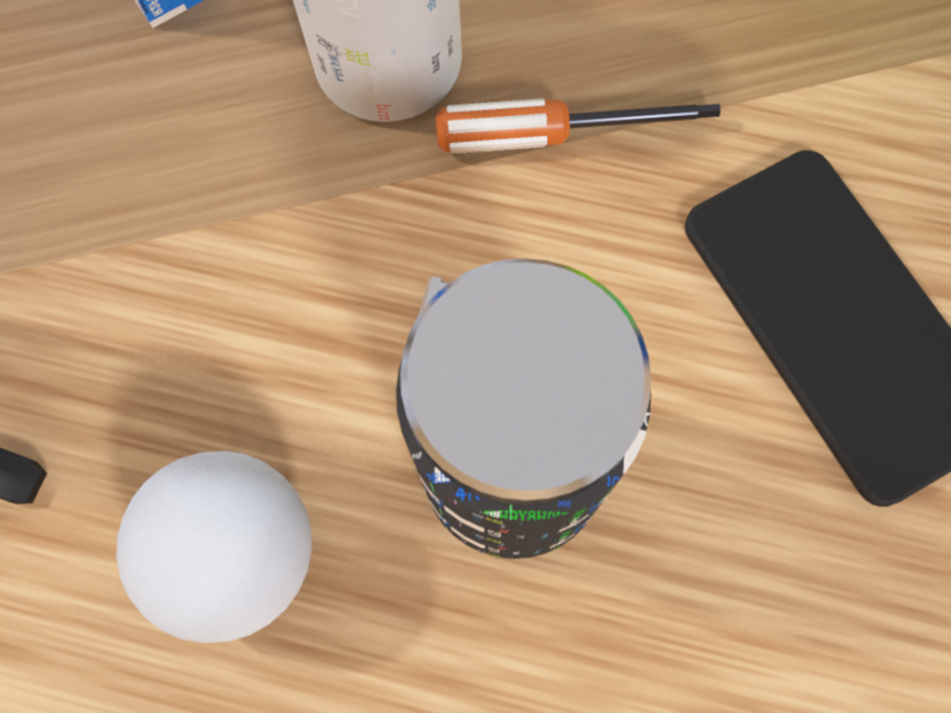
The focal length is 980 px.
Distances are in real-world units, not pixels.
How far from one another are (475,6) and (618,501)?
0.234 metres

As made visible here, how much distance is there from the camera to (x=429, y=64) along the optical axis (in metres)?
0.400

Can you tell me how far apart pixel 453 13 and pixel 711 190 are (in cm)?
13.2

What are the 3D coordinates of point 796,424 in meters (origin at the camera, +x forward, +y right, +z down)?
(0.393, 0.128, 0.027)

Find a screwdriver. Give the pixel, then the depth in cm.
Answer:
(540, 123), 41.2 cm

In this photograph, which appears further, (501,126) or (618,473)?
(501,126)

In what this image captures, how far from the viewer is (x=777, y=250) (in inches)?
15.98

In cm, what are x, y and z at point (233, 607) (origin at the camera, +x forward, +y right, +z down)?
(32.3, -7.9, 8.2)

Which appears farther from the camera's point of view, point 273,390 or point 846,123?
point 846,123

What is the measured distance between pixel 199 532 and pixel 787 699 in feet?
0.724

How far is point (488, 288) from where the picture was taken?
0.261m

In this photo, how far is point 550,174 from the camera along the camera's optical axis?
1.399 ft

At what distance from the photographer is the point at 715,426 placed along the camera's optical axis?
1.291ft

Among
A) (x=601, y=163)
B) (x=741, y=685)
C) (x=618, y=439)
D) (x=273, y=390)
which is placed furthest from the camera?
(x=601, y=163)

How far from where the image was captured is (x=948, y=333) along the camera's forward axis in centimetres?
39.5

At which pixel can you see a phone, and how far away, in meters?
(836, 320), 0.397 meters

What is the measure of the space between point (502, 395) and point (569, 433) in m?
0.020

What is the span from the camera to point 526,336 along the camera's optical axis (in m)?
0.257

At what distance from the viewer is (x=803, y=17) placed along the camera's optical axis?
1.466 ft
